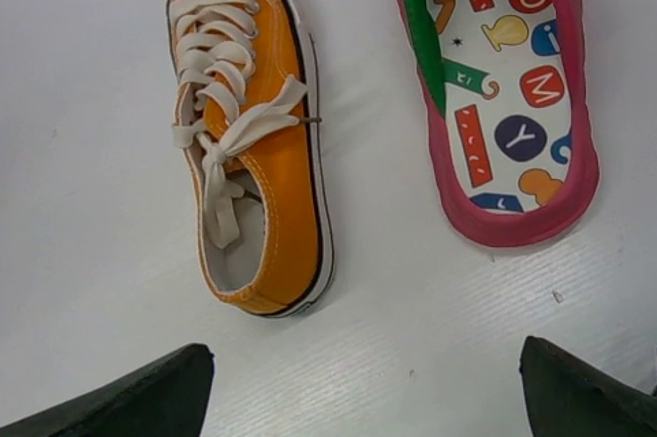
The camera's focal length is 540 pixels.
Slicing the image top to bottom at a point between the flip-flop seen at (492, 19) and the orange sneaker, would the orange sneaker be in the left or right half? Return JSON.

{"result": "left"}

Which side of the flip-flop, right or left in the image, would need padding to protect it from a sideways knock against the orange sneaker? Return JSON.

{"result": "left"}

